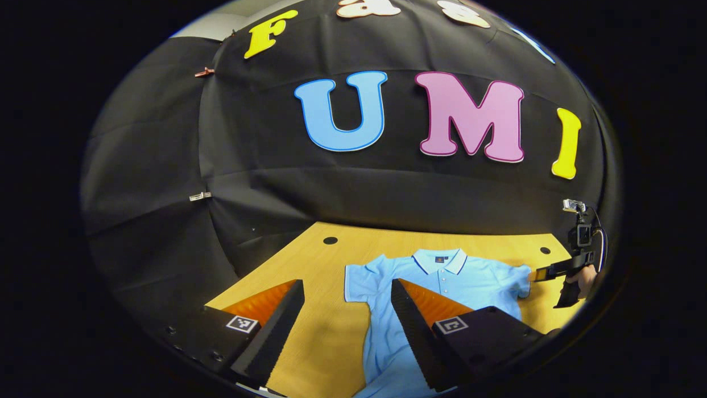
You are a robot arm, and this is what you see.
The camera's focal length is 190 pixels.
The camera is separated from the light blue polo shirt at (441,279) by 38.4 centimetres.
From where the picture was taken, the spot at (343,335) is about 25.2 centimetres away.
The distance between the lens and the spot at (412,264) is 47.6 centimetres.
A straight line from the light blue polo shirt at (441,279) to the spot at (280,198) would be 65.3 centimetres long.
